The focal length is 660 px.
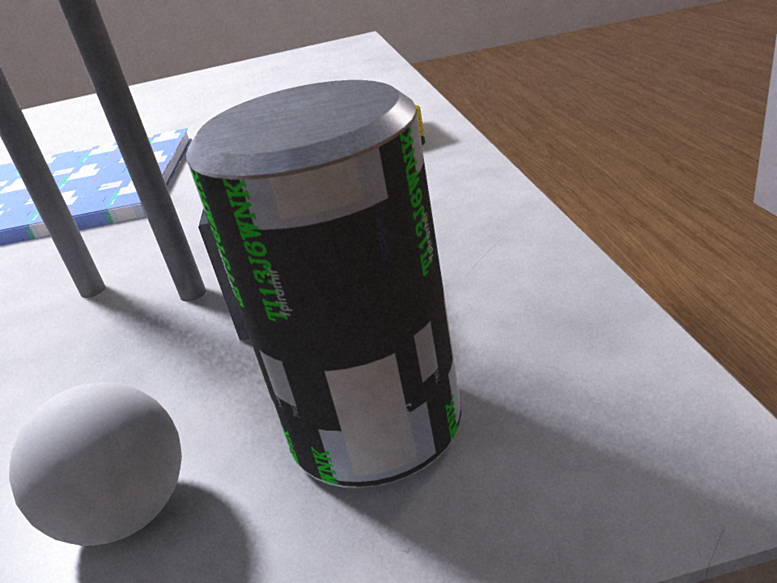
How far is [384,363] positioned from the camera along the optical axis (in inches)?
7.67

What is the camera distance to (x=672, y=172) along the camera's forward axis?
6.520 ft

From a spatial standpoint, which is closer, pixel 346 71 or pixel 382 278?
pixel 382 278

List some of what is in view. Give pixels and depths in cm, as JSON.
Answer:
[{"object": "ball", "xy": [95, 464], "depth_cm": 19.7}]

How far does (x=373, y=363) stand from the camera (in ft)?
0.635

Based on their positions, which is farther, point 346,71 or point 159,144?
point 346,71

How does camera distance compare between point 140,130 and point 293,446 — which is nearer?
point 293,446

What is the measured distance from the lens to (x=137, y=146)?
0.308 metres

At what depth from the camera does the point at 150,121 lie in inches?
26.75

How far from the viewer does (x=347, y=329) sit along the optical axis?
18.5 centimetres

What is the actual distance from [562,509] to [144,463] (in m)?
0.131

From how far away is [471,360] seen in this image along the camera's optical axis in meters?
0.273

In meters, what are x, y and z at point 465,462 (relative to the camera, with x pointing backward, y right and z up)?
(-0.227, 0.027, -0.059)

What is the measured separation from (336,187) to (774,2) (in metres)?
4.055

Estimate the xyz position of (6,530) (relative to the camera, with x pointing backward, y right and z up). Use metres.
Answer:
(-0.238, -0.138, -0.086)

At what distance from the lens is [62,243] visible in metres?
0.358

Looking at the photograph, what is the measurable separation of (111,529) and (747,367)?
4.286ft
